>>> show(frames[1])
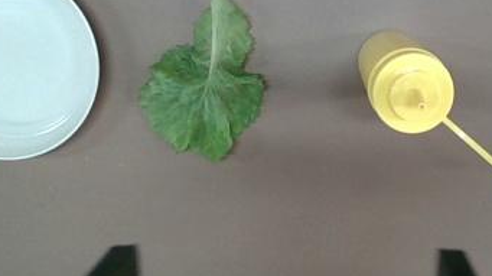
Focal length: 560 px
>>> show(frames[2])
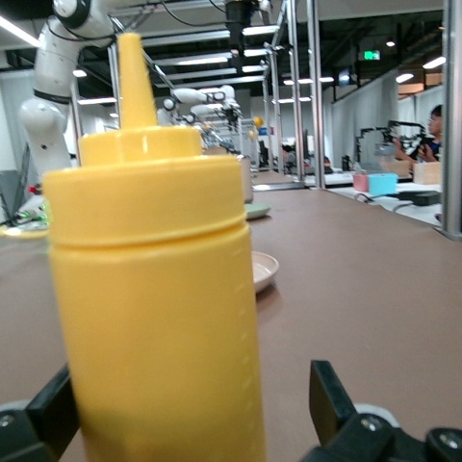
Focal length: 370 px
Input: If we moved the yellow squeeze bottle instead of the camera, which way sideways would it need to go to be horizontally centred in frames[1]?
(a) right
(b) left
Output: (b) left
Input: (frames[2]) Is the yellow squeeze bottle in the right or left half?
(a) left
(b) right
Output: (a) left
